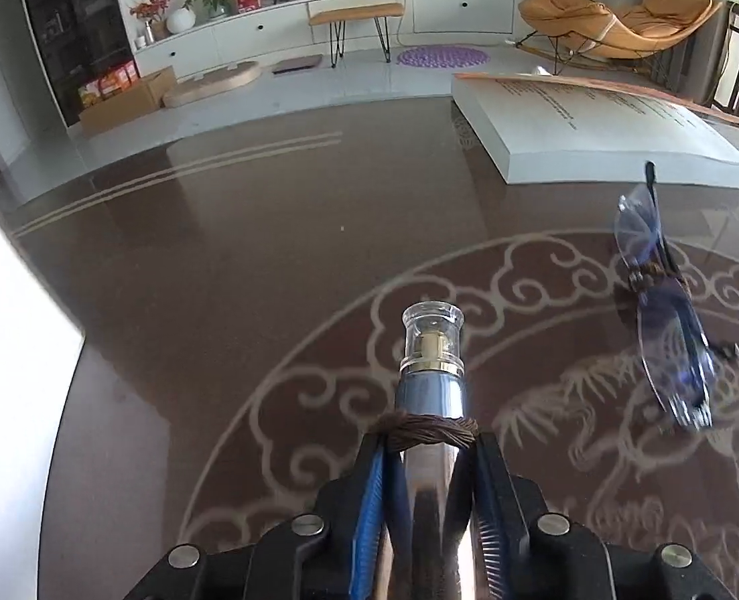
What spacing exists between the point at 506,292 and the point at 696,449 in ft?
0.33

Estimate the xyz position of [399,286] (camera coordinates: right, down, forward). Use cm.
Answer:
(1.3, -0.6, 17.4)

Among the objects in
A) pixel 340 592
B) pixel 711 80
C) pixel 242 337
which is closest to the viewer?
pixel 340 592

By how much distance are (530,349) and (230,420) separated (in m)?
0.12

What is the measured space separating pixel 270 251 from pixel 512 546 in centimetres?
17.2

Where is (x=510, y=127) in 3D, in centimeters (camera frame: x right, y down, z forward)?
(7.9, -10.3, 21.7)

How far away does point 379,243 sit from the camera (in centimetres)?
19.3

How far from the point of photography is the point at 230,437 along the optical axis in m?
0.14

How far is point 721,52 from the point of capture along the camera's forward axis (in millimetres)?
1258

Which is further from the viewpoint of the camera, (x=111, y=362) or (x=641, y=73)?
(x=641, y=73)

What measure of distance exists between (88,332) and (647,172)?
11.80 inches

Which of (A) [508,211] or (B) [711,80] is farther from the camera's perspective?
(B) [711,80]

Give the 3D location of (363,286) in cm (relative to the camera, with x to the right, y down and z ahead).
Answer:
(-0.3, -0.6, 17.7)

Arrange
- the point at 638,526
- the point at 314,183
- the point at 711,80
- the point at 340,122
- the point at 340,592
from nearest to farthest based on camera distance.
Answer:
1. the point at 340,592
2. the point at 638,526
3. the point at 314,183
4. the point at 340,122
5. the point at 711,80

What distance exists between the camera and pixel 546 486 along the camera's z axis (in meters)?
0.11

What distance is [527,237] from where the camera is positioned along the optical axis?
0.609ft

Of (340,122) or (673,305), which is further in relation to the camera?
(340,122)

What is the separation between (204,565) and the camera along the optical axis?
6.1 centimetres

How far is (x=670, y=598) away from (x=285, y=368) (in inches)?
5.54

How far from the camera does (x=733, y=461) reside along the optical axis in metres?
0.10

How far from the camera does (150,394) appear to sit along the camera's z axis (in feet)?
0.51

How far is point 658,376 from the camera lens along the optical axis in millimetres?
125

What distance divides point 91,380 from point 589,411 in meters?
0.22
